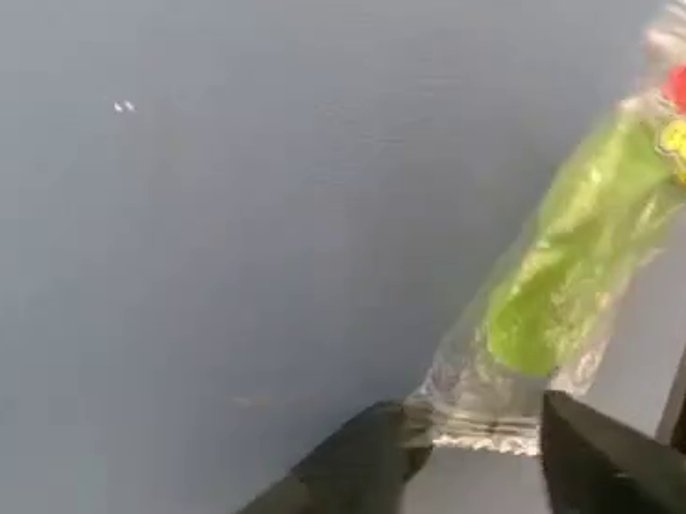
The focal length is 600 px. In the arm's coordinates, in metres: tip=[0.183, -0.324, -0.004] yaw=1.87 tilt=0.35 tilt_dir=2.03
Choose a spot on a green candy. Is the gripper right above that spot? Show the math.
Green candy: pixel (588, 222)
Going straight down, the gripper lands at: (463, 425)
Offset right in the image: about 0.019 m
Offset up in the image: about 0.037 m
Image right, in the arm's axes = (cos(yaw), sin(yaw)) = (cos(1.87), sin(1.87)) = (-0.295, 0.956)
Image up, in the arm's axes = (-sin(yaw), cos(yaw)) = (-0.956, -0.295)
Move = offset right * image right + offset up * image up = 0.019 * (-0.295, 0.956) + 0.037 * (-0.956, -0.295) = (-0.041, 0.007) m
Goal = tip + move = (0.183, -0.324) + (-0.041, 0.007) = (0.142, -0.317) m
Distance to move = sqrt((-0.041)^2 + 0.007^2) = 0.042 m
Lined up (within 0.02 m)? 0.042 >= 0.02, so no
